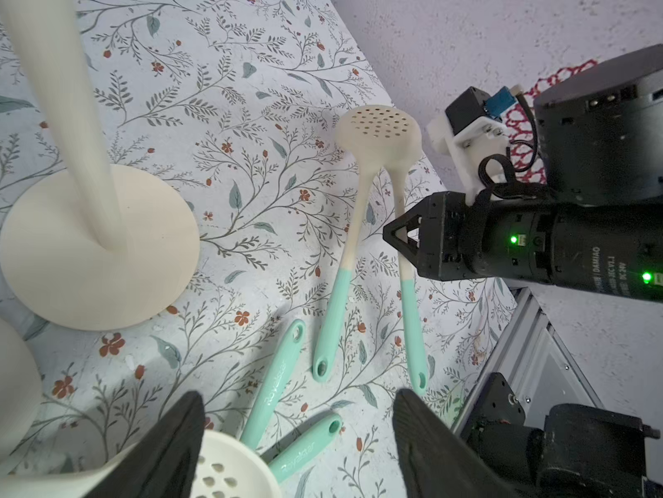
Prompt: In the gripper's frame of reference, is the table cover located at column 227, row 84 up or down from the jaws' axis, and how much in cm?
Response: up 10.1 centimetres

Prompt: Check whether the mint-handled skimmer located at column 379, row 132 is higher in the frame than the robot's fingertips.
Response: yes

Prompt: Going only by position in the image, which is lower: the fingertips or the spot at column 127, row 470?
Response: the spot at column 127, row 470

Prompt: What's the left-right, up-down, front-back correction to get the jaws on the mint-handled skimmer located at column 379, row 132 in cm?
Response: right 8.6 centimetres, up 5.3 centimetres, forward 28.5 centimetres

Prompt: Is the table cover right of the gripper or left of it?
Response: left

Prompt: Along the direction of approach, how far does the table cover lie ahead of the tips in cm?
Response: 33.5 centimetres

